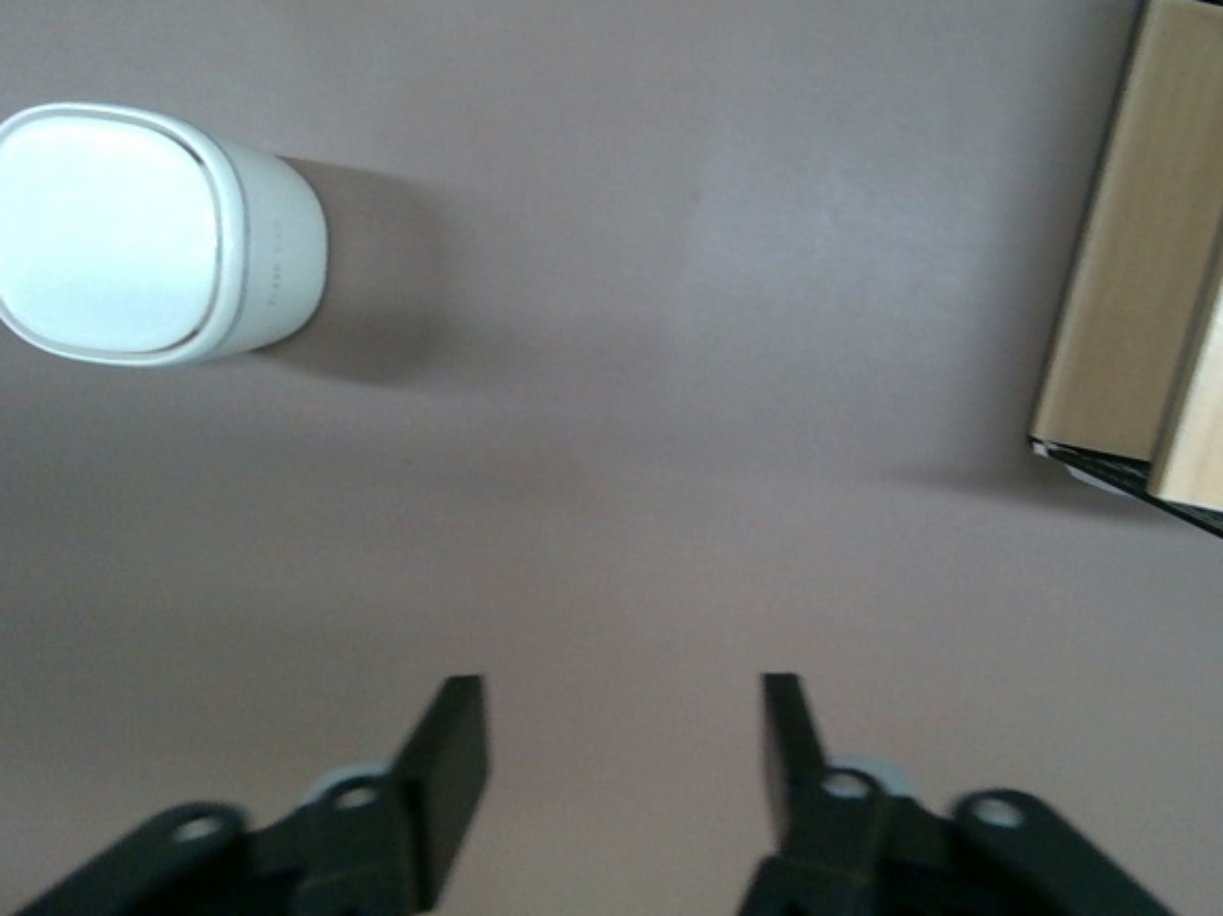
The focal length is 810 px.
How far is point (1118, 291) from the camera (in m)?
0.522
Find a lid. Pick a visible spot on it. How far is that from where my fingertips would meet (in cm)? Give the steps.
Where the fingertips would meet: at (630, 691), depth ≈ 15.5 cm
Lid: at (108, 209), depth ≈ 40.0 cm
Ahead = object depth - fingertip depth = 40.0 - 15.5 = 24.5 cm
Right of the fingertips ≈ -27.5 cm
Down from the fingertips ≈ -15.4 cm
Total distance = sqrt(ahead^2 + right^2 + down^2) = sqrt(24.5^2 + (-27.5)^2 + (-15.4)^2) = 39.9 cm
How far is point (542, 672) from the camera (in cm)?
58.7
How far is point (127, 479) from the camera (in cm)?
56.2
